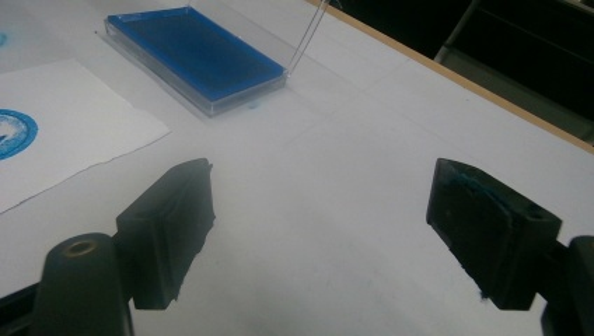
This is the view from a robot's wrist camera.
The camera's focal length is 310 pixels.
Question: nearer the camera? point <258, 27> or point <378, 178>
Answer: point <378, 178>

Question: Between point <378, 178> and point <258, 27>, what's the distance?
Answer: 240mm

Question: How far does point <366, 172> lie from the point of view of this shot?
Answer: 228mm

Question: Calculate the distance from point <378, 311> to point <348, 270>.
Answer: 25mm

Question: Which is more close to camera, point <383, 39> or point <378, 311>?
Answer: point <378, 311>

